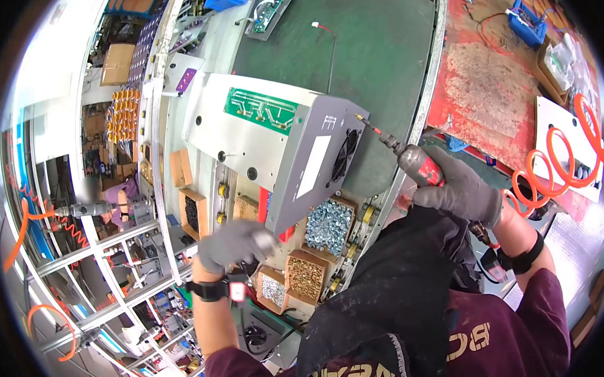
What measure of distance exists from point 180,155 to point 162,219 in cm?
38.0

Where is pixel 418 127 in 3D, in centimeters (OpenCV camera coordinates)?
(26.2, -14.0, 39.9)

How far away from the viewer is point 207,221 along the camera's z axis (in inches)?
34.33

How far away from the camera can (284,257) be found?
0.820 meters

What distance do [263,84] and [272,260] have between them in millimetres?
721

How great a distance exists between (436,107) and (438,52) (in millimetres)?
142

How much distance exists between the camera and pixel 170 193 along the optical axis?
1.083 metres

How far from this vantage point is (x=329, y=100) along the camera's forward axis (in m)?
0.221

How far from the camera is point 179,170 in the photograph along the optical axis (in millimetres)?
914

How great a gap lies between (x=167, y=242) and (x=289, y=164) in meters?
0.741

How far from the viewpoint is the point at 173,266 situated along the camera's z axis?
28.80 inches

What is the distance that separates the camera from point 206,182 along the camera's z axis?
83.7 centimetres

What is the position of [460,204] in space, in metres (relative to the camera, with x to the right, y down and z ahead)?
(0.191, 0.019, 0.194)

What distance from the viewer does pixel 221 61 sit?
0.656 metres

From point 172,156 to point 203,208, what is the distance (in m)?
0.344

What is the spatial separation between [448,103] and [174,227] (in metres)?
1.299

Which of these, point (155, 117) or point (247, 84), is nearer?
point (247, 84)

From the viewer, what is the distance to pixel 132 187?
4.669ft

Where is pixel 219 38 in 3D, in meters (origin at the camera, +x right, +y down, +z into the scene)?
(-0.345, -0.620, 0.635)
